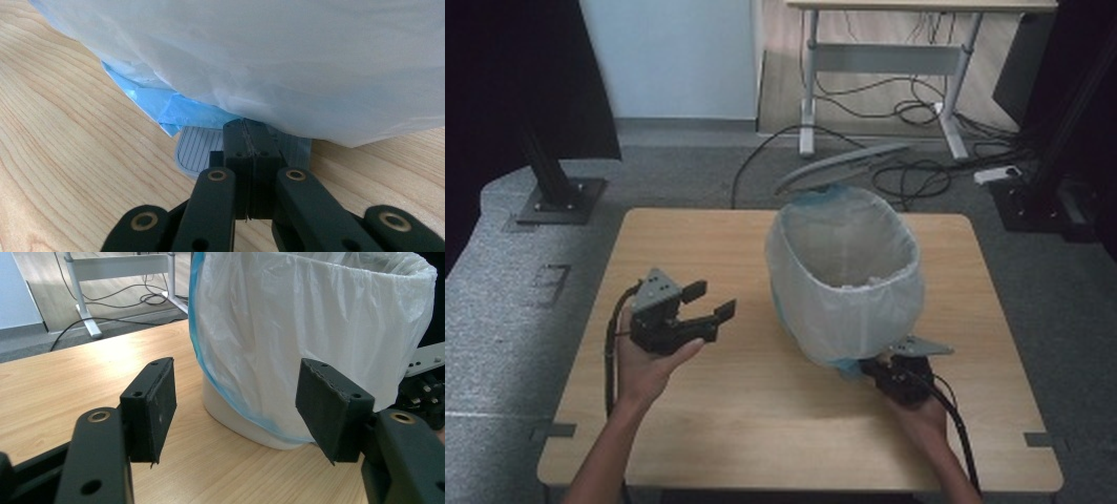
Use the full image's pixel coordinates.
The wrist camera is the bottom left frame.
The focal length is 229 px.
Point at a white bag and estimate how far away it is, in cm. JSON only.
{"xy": [315, 330], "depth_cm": 18.0}
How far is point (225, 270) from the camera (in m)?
0.196
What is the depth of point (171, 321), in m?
1.815
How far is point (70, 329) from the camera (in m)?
1.568
